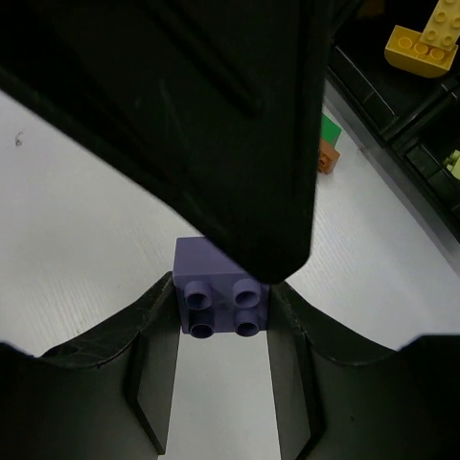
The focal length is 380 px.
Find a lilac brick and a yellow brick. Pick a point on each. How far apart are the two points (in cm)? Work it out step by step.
Lilac brick: at (220, 299), depth: about 12.9 cm
Yellow brick: at (412, 57), depth: about 36.0 cm
Difference across the image: about 26.4 cm
Depth difference = 36.0 - 12.9 = 23.1 cm
Total distance = sqrt(difference across the image^2 + depth difference^2) = sqrt(26.4^2 + 23.1^2) = 35.1 cm
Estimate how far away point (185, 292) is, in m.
0.12
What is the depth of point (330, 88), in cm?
38.8
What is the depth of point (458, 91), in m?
0.29
